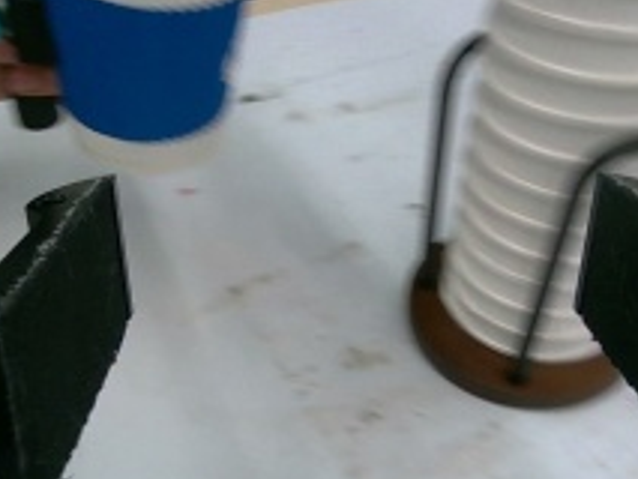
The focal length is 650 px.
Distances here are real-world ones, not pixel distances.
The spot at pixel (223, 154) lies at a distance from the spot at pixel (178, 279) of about 117mm.
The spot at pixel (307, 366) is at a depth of 292mm.
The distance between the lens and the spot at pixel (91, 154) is 233mm.
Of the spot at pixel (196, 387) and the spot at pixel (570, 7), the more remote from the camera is the spot at pixel (196, 387).
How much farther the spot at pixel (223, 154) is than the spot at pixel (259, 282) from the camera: 90mm.
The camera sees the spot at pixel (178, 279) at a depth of 335mm.
